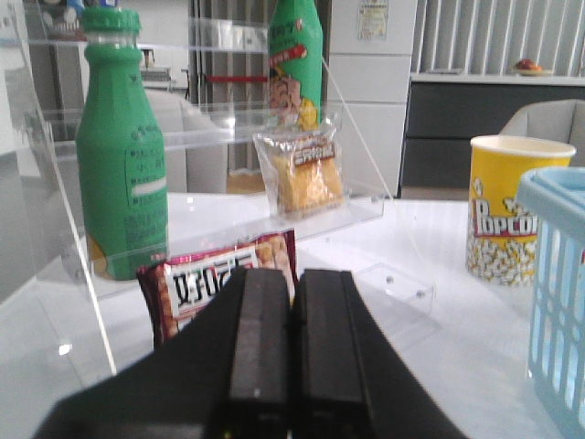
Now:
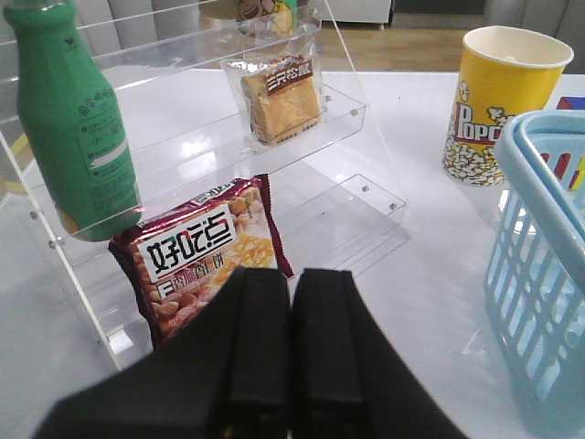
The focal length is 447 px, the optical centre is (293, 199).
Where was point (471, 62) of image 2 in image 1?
[480, 159]
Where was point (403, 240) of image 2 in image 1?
[434, 329]
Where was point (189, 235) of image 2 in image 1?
[215, 272]
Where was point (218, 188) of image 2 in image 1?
[246, 237]
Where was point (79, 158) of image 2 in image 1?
[122, 181]
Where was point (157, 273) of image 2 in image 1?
[179, 307]
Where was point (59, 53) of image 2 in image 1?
[124, 86]
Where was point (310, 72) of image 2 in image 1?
[333, 154]
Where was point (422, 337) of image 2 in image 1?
[468, 417]
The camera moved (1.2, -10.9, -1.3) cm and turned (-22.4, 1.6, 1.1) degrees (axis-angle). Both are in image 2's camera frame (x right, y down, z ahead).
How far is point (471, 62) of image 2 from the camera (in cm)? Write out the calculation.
Match in image 1: (480, 159)
Lens distortion: small
Corrected for the turn = (480, 159) rotated by (22.4, -1.6, -1.1) degrees = (485, -36)
Disparity in y = -36 − 62 = -98 px
Pixels from centre = -36 − 199 = -235 px
Depth = (focal length × move down − pixels from centre × move ahead) ÷ disparity = (447 × (-10.9) − (-235) × (-1.3)) ÷ (-98) = (-4872.3 − 305.5) ÷ (-98) = -5177.8 ÷ (-98) = 52.8 cm
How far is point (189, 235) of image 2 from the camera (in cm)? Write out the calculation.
Match in image 1: (215, 272)
Lens distortion: small
Corrected for the turn = (215, 272) rotated by (22.4, -1.6, -1.1) degrees = (201, 96)
Disparity in y = 96 − 235 = -139 px
Pixels from centre = 96 − 199 = -103 px
Depth = (focal length × move down − pixels from centre × move ahead) ÷ disparity = (447 × (-10.9) − (-103) × (-1.3)) ÷ (-139) = (-4872.3 − 133.9) ÷ (-139) = -5006.2 ÷ (-139) = 36.0 cm
